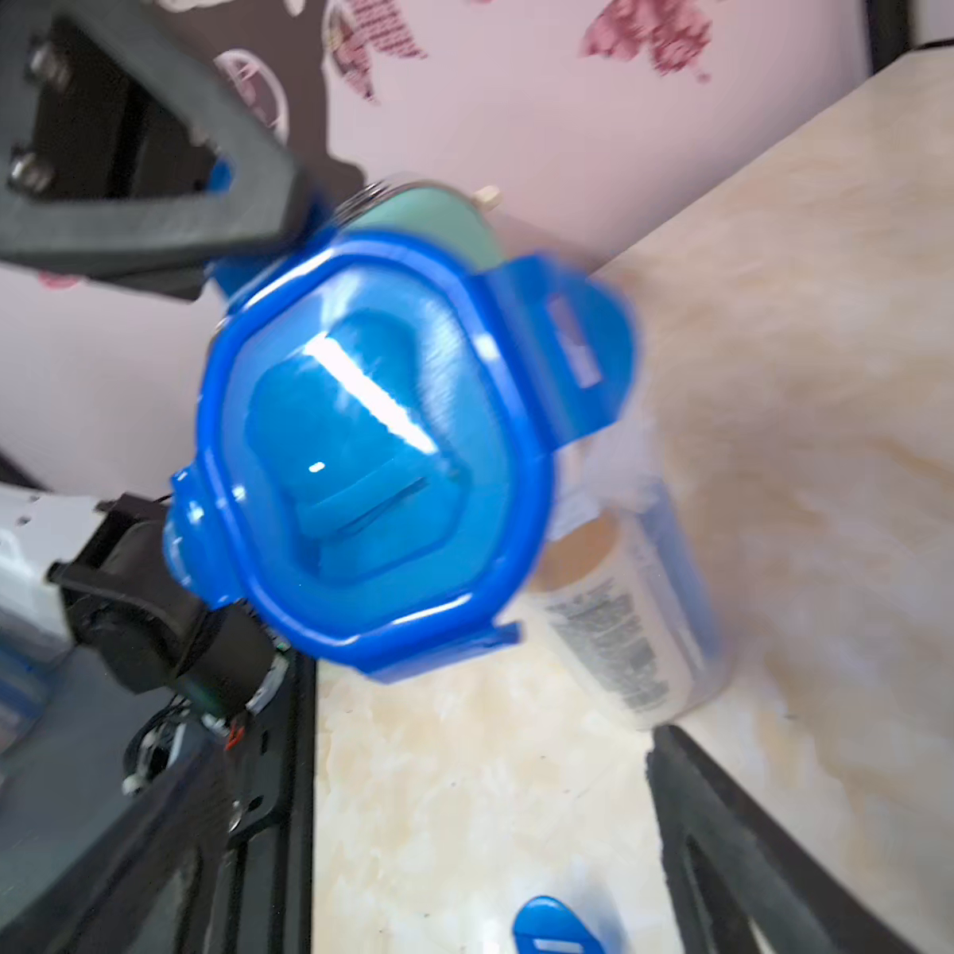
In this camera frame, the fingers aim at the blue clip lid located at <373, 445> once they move up.
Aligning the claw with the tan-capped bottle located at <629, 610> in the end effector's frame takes 66mm right and 41mm down.
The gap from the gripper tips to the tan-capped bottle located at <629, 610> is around 116mm.
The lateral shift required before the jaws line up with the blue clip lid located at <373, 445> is 14mm left.
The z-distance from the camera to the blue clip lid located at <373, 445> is 107mm.
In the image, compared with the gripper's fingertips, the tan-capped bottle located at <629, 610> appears higher.
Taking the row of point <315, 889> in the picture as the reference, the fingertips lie above it.
